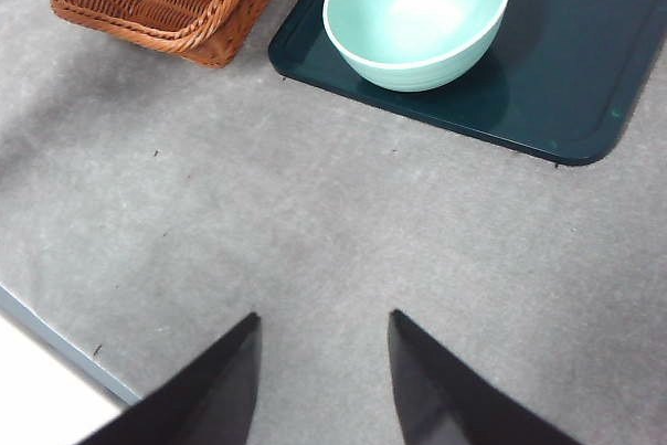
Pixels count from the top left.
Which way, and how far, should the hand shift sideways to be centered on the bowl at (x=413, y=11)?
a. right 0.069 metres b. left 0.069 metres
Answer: a
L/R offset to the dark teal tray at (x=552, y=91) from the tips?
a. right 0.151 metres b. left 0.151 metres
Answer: a
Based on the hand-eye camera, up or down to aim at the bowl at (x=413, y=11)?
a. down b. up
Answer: b
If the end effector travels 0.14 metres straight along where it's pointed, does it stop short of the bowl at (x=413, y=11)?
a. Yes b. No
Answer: a
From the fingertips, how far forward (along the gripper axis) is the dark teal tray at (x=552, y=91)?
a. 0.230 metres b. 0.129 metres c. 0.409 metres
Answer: a
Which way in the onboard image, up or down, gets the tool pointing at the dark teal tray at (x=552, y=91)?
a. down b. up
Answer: b
